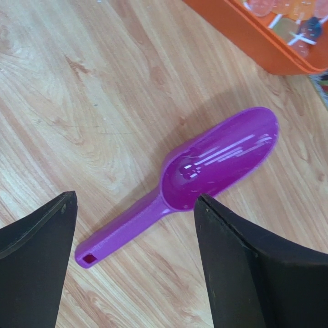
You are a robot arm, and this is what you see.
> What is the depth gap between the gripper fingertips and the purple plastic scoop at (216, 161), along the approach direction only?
around 94mm
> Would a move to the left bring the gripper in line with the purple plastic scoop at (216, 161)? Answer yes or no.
no
